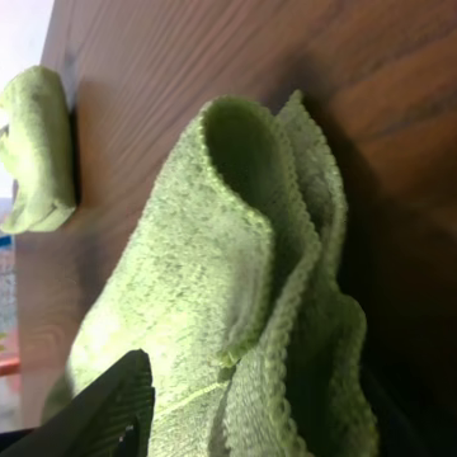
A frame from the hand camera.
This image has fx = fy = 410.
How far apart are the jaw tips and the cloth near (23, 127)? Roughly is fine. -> 13 inches.
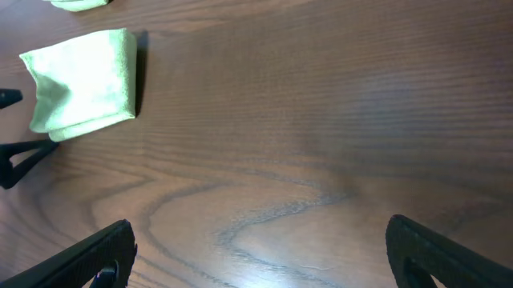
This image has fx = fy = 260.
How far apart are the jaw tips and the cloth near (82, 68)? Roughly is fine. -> 13 inches.
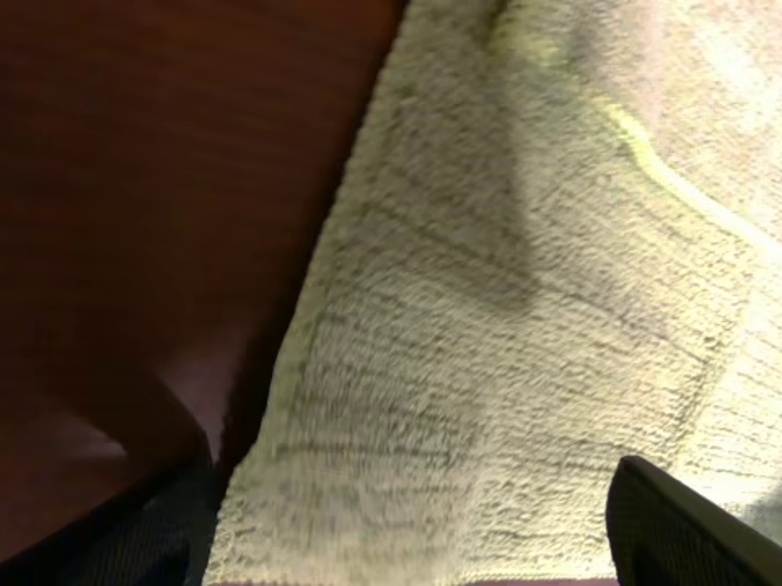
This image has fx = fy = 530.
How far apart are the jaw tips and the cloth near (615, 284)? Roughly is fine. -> 3 inches.
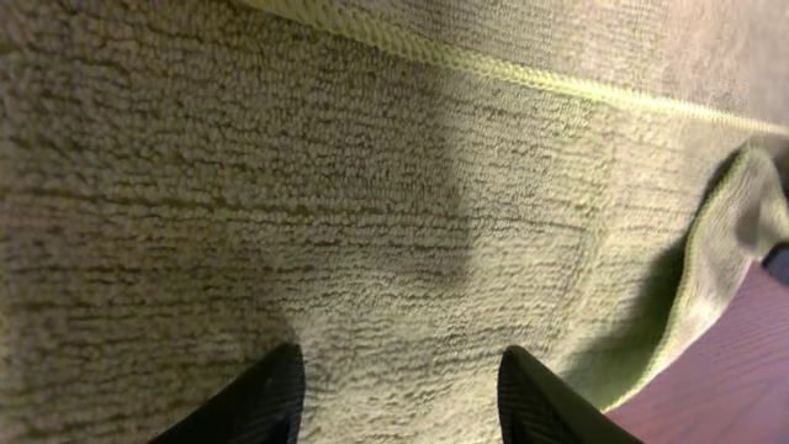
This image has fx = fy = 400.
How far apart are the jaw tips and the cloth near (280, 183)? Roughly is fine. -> 2 inches.
